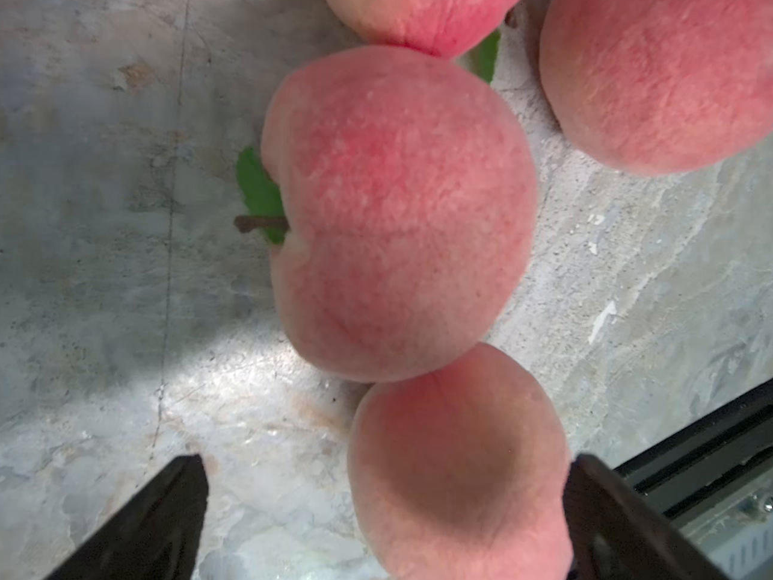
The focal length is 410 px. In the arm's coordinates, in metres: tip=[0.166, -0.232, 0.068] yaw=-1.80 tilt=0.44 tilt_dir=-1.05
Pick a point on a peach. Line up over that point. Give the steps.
Peach: pixel (687, 32)
Where the gripper would land: (327, 356)
Error right in the picture ≈ 0.084 m
Error up in the picture ≈ 0.098 m
Picture right, in the arm's axes = (cos(yaw), sin(yaw)) = (cos(-1.80), sin(-1.80)) = (-0.227, -0.974)
Picture up, in the arm's axes = (-sin(yaw), cos(yaw)) = (0.974, -0.227)
Move = error right × picture right + error up × picture up = 0.084 × (-0.227, -0.974) + 0.098 × (0.974, -0.227) = (0.076, -0.104) m
Target = tip + move = (0.166, -0.232) + (0.076, -0.104) = (0.242, -0.336) m
Distance to move = √(0.076² + (-0.104)²) = 0.129 m
Already lined up (within 0.02 m)? 0.129 ≥ 0.02, so no
